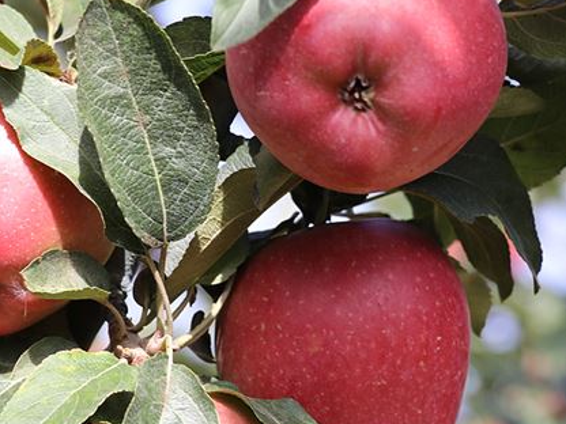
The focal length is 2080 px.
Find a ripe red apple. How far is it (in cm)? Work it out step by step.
Pixel: (353, 337)
Edge pixels: (249, 261), (456, 413)
Apparent span = sqrt((456 - 249)^2 + (413 - 261)^2) = 257 px
Actual span: about 8.0 cm
Distance from the camera = focal length * actual span / apparent span = 2080 * 8.0 / 257 = 64.7 cm
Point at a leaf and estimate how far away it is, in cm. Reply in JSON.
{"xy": [146, 121], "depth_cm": 61.1}
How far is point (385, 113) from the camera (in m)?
0.58
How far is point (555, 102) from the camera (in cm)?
70.4
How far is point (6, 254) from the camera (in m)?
0.63
